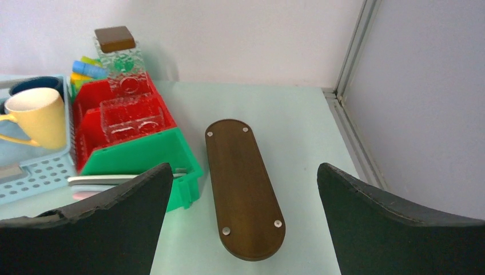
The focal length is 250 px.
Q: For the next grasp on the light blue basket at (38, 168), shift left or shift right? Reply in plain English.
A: For alignment with the light blue basket at (38, 168), the direction of travel is left.
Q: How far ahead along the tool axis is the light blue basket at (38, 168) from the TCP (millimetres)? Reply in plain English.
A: The along-axis distance from the fingertips to the light blue basket at (38, 168) works out to 122 mm.
